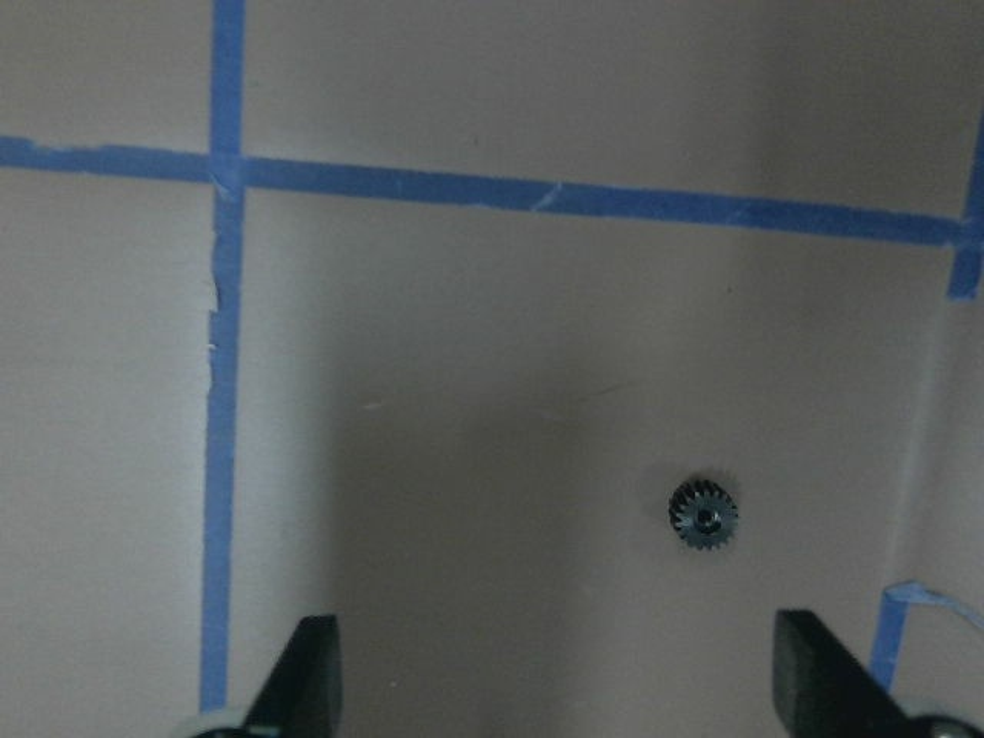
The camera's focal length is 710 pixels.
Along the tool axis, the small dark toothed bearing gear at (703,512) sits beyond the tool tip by 8.5 centimetres.
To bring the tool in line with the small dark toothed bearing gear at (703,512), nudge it right.
